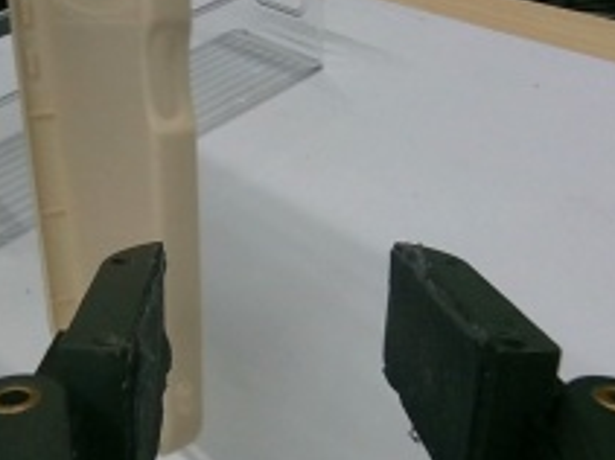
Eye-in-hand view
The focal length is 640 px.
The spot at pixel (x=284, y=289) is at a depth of 279 mm.
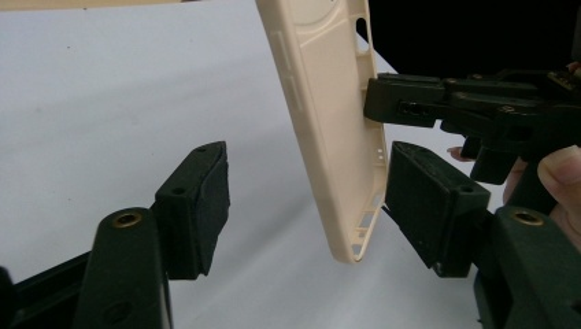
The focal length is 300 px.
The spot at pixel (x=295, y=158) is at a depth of 299 mm.
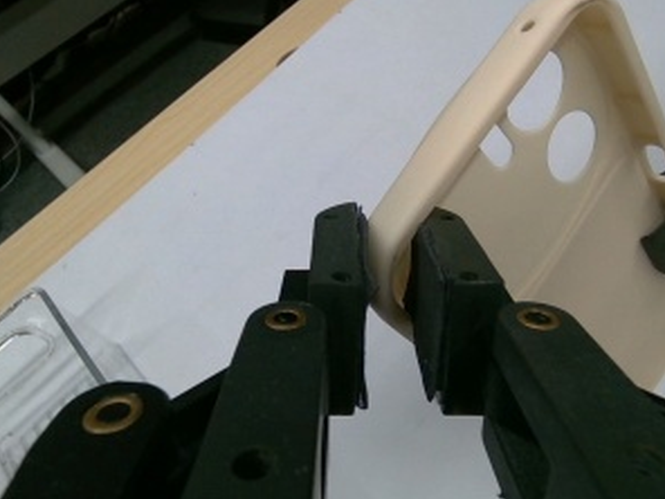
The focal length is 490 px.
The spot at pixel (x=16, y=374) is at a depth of 339 mm.
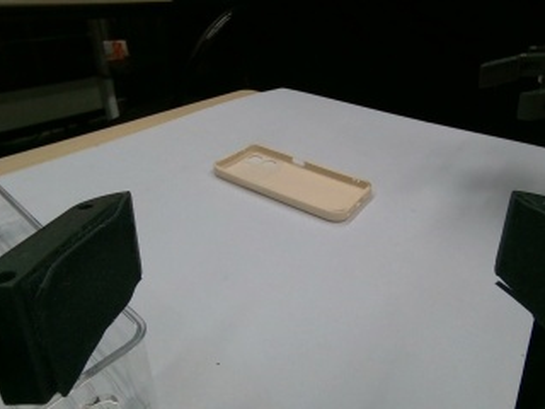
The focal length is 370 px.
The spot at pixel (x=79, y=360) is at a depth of 70 mm.
